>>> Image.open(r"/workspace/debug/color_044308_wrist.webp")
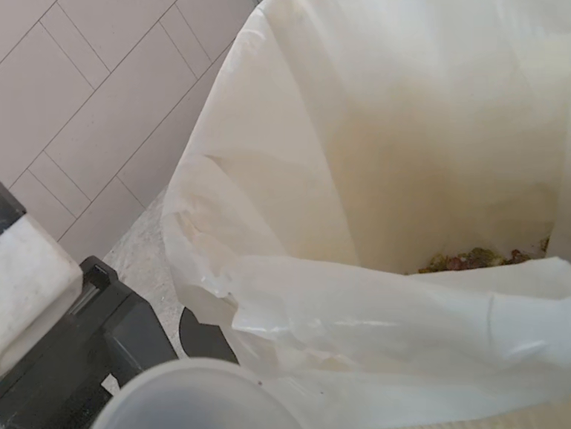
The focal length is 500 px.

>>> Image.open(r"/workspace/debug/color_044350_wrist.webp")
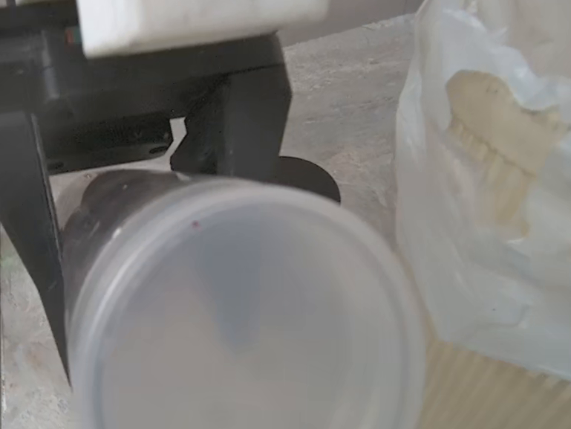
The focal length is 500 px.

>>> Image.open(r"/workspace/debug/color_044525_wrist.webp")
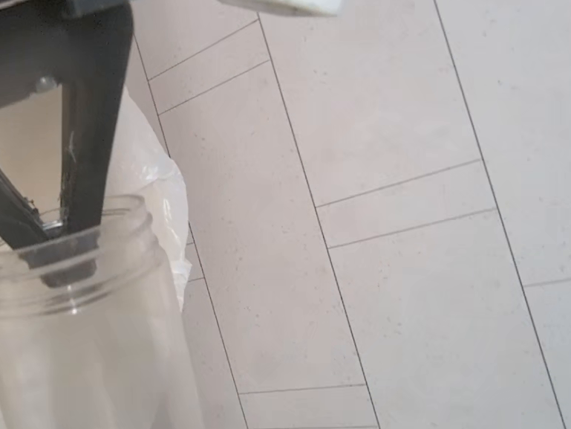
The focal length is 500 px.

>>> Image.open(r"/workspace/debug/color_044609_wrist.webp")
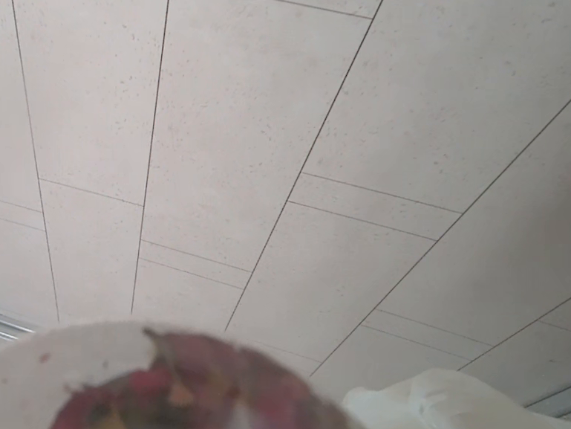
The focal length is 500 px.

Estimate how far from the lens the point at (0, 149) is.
44.6 centimetres.
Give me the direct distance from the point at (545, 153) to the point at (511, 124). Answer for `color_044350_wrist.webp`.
1.3 centimetres.
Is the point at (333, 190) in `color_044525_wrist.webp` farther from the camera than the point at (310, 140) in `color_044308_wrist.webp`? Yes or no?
Yes.
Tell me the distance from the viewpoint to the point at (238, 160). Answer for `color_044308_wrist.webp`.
28.8 centimetres.
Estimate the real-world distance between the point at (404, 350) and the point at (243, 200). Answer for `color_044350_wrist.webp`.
3.2 centimetres.
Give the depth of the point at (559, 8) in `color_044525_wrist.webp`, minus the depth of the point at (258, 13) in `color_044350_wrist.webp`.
36.0 centimetres.
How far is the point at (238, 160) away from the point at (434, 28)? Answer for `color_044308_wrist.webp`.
15.3 centimetres.
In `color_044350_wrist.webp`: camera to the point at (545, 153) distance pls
15.8 centimetres.
